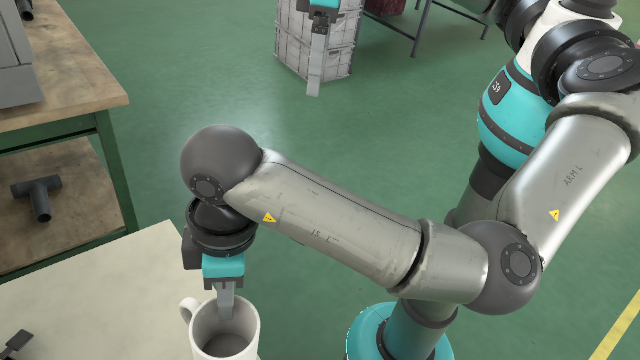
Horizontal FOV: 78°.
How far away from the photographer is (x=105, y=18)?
3.846 m

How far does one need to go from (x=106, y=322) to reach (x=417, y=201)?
6.470ft

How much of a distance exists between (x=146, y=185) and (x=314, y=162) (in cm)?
101.6

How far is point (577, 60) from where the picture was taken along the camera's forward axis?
0.501 metres

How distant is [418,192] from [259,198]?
2.259 metres

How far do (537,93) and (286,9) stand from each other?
9.954 feet

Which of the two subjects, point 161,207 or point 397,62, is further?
point 397,62

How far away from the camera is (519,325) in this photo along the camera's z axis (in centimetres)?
184.0

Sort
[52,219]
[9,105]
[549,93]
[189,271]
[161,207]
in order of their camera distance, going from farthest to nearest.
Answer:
[161,207] → [52,219] → [9,105] → [189,271] → [549,93]

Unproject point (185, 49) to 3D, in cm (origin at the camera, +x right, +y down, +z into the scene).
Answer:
(-122.0, -118.4, 356.0)

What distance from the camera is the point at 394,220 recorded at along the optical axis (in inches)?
13.31

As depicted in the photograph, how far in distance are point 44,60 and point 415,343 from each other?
1.518m

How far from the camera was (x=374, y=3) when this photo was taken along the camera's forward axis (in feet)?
15.998

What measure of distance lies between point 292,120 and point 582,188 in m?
2.597

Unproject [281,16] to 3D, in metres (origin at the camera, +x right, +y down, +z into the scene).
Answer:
(-0.331, -1.408, 3.379)

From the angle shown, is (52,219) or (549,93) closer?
(549,93)

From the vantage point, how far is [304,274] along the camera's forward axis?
6.237 ft

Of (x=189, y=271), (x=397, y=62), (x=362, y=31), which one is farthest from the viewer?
(x=362, y=31)

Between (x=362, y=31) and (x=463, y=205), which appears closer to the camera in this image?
(x=463, y=205)

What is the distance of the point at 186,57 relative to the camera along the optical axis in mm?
3445

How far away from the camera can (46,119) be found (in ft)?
3.767

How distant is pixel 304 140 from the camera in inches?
107.67

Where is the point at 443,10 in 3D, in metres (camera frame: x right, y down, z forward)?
(1.731, -2.375, 5.499)
